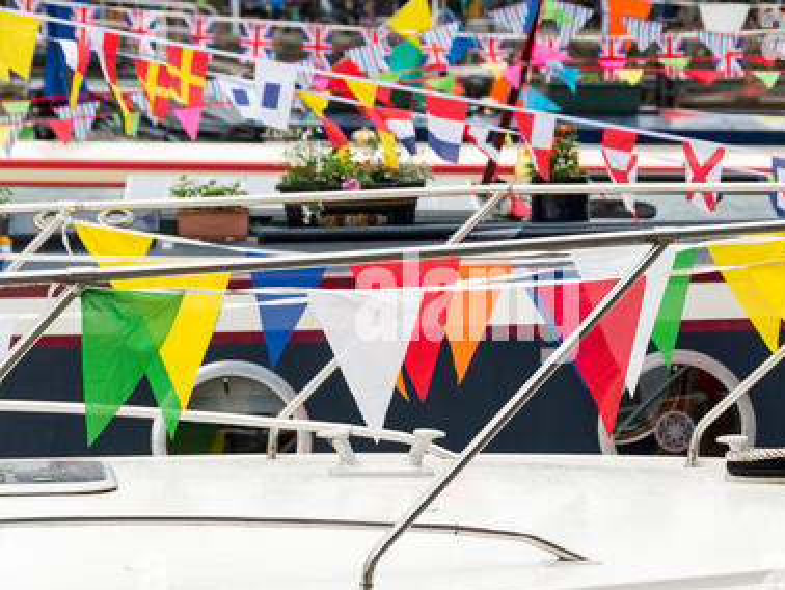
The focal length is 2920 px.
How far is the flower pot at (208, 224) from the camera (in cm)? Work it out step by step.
Edges: (176, 225), (249, 224)
Real span ≈ 35.6 cm
Apparent span = √((249 - 176)² + (225 - 224)²) = 73 px
Depth = focal length · real span / apparent span = 2920 · 35.6 / 73 = 1424.0 cm
